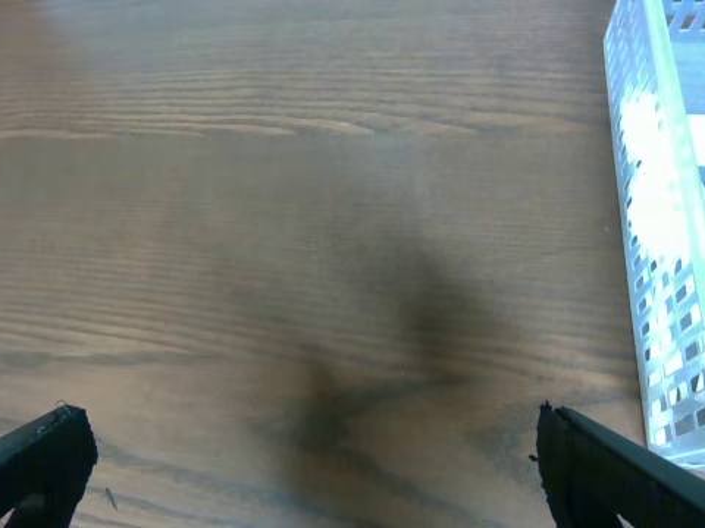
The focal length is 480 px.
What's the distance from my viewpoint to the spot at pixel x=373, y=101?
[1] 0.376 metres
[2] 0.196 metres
[1]
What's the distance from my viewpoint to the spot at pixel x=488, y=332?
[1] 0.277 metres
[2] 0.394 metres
[1]
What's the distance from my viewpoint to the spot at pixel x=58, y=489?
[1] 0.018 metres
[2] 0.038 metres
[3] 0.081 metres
[3]
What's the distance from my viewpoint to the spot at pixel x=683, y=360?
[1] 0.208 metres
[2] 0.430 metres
[1]
